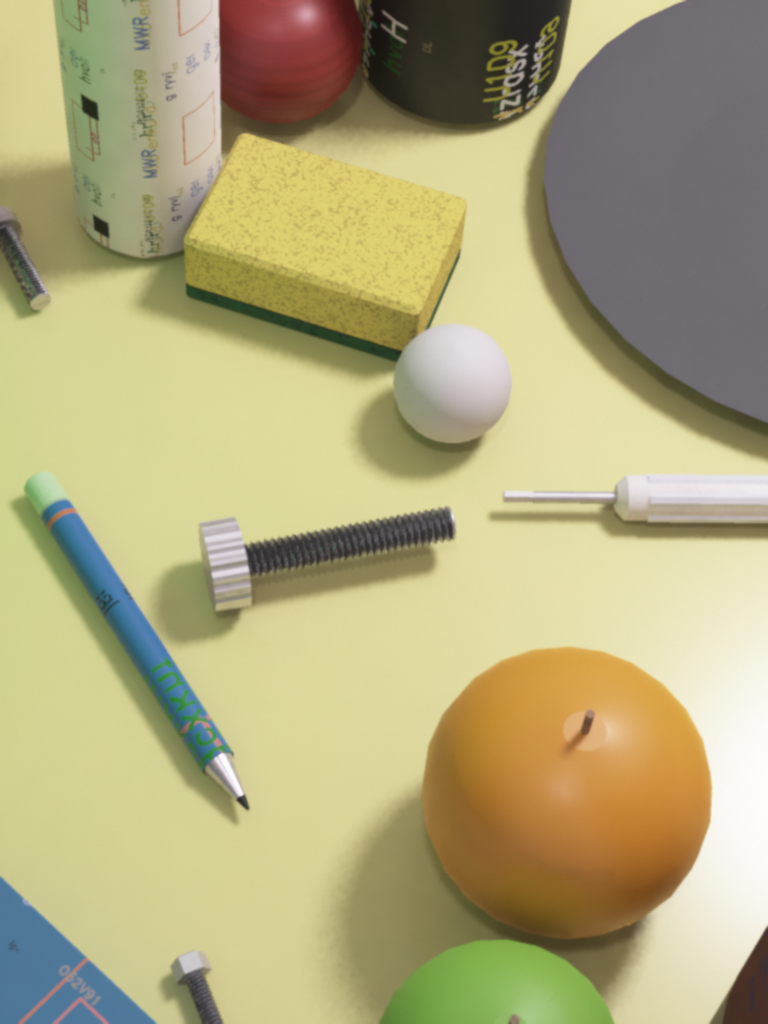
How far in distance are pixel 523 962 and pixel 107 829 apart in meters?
0.14

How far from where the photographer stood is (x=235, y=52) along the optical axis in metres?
0.71

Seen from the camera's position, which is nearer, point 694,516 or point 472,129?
point 694,516

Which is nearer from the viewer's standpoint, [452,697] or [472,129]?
[452,697]

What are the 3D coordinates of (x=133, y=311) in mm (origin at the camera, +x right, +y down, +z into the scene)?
(-88, -71, 703)

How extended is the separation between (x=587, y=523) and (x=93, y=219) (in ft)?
0.67

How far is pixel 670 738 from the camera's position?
54.5 cm

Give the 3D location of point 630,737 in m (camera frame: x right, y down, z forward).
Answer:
(0.067, 0.061, 0.539)

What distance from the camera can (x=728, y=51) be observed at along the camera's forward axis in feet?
2.54

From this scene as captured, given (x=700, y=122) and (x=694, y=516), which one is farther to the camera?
(x=700, y=122)

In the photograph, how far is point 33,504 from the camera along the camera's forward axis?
2.131ft

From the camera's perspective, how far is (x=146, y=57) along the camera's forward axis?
629 mm

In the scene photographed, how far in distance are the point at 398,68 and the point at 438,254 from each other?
9.6cm

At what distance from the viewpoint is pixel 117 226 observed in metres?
0.70

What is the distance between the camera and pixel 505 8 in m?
0.70

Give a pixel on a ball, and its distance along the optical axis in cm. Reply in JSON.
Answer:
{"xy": [452, 383], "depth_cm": 64.9}

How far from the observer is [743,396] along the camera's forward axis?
68.0 centimetres

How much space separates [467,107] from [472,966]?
1.153 ft
